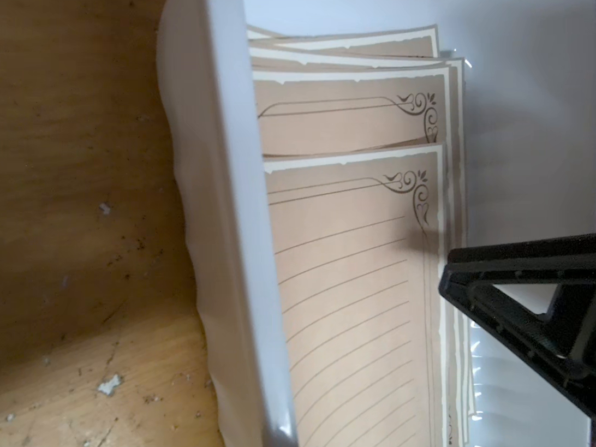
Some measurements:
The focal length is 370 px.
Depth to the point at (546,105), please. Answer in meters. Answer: Roughly 0.222 metres.
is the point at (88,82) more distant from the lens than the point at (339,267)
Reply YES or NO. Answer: NO.
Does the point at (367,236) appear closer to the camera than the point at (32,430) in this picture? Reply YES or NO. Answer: NO.
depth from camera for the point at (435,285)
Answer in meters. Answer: 0.232 metres from the camera.
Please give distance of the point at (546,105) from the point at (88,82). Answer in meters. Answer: approx 0.228 metres
